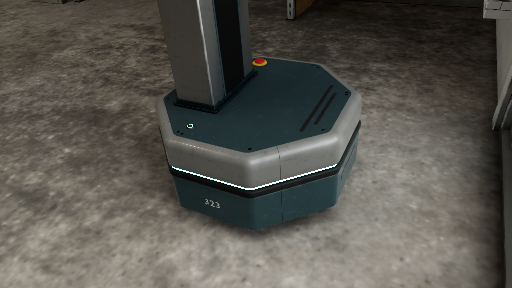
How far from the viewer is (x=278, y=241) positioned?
3.178 feet

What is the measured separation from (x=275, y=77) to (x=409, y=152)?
49.8 cm

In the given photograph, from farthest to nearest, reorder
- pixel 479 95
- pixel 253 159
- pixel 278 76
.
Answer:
pixel 479 95 > pixel 278 76 > pixel 253 159

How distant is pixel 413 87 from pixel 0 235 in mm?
1533

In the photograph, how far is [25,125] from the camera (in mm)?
1537

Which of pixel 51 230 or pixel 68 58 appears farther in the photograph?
pixel 68 58

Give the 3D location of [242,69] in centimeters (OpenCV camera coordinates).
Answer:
(-3.9, -21.6, 109.5)

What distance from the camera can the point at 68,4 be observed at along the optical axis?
3052 mm

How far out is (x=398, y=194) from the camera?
107.2 cm

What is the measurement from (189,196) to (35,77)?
1.404 meters

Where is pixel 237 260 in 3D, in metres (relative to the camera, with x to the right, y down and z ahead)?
(-0.046, 0.287, 0.930)

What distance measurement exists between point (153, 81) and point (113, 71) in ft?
0.913

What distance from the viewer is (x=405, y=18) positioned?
2226 mm

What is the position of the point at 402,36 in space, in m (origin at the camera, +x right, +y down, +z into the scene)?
(0.778, -0.571, 2.007)

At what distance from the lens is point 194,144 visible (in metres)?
0.895

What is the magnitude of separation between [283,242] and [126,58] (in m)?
1.499

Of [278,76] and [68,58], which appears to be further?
[68,58]

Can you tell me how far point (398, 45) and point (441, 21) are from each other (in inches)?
17.57

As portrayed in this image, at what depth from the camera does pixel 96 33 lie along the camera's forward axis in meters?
2.412

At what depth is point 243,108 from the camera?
3.313ft

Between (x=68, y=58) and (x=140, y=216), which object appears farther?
(x=68, y=58)

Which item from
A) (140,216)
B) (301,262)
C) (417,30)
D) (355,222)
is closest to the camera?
(301,262)

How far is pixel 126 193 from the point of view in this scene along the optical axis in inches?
45.63
